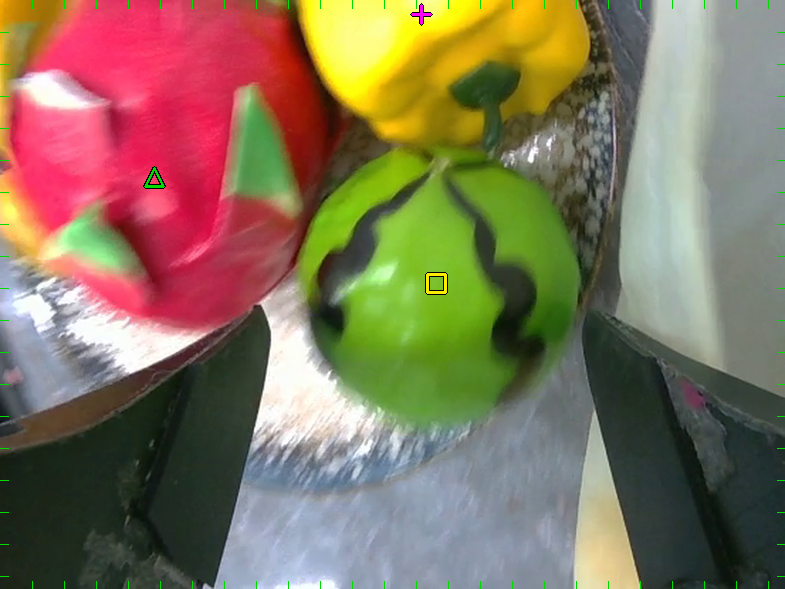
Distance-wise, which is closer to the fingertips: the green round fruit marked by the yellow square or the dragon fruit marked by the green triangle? the green round fruit
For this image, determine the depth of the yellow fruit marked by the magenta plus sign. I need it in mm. approximately 133 millimeters
